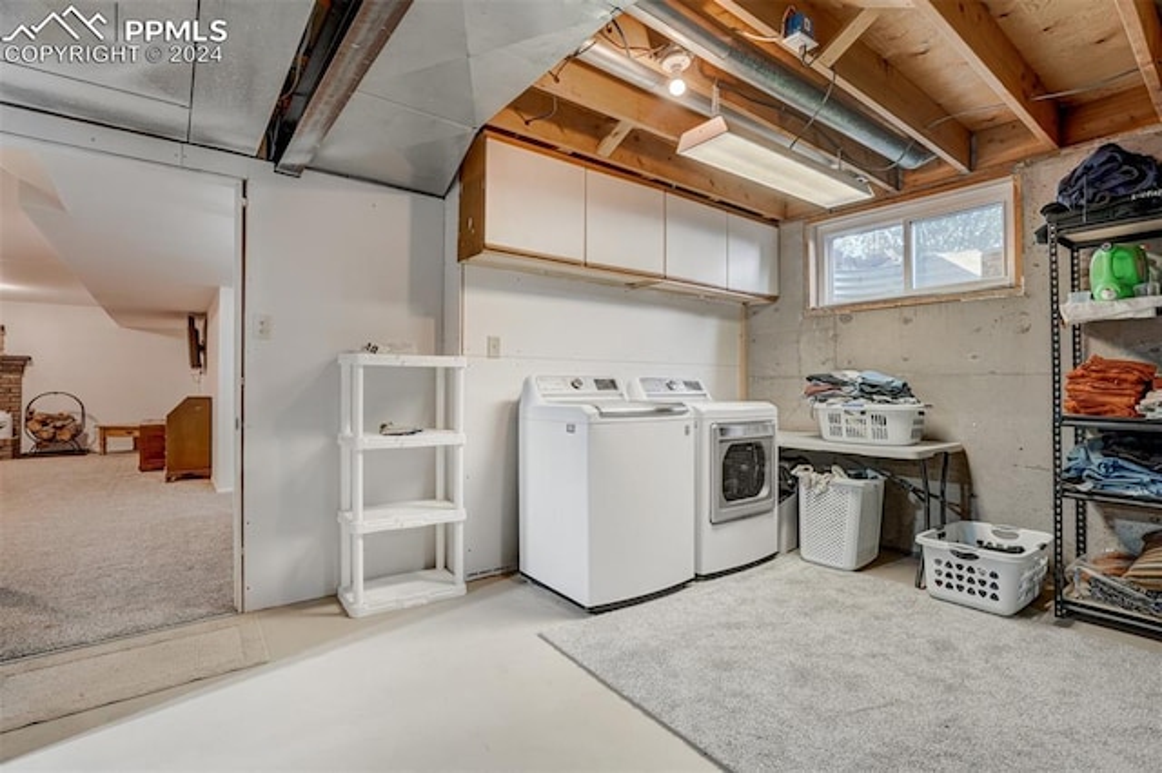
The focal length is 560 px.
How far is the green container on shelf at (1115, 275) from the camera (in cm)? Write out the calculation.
Edge pixels: (1089, 272), (1148, 272)
Actual span ≈ 25.7 cm
Span in the image = 1148 - 1089 = 59 px
Distance from the camera = focal length × actual span / span in the image = 560 × 25.7 / 59 = 243.9 cm
